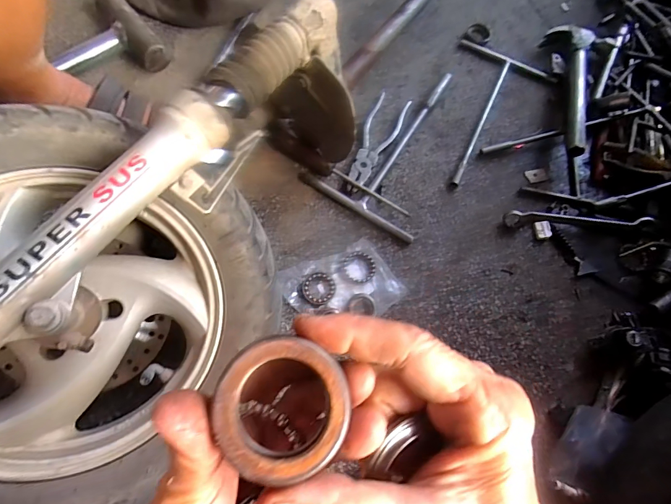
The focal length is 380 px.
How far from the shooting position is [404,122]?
0.609 metres

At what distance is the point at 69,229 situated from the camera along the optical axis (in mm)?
286

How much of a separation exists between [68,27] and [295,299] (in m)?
0.585

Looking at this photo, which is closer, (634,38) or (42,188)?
(42,188)

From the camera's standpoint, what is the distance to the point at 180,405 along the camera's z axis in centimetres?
12.4

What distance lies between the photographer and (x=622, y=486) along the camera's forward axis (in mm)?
401

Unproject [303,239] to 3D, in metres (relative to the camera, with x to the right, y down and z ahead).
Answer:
(-0.044, -0.018, 0.535)

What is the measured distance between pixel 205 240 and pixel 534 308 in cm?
44.2

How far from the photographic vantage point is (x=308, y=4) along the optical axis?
1.287 ft

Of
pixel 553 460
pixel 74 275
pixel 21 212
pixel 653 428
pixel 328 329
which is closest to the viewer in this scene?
pixel 328 329

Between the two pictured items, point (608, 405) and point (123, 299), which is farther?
point (608, 405)

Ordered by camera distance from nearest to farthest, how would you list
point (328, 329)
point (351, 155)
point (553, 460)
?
point (328, 329), point (553, 460), point (351, 155)

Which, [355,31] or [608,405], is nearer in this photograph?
[608,405]

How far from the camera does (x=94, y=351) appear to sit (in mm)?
357

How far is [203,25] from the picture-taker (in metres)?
0.623

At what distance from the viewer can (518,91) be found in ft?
2.146

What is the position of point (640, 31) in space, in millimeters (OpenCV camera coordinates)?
(541, -390, 677)

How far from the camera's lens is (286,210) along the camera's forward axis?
547mm

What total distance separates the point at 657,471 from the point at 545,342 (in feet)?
0.557

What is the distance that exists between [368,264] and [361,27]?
1.427ft

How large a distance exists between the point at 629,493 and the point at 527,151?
1.524ft

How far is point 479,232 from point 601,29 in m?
0.497

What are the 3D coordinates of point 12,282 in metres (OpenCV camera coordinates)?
(-0.226, 0.021, 0.267)
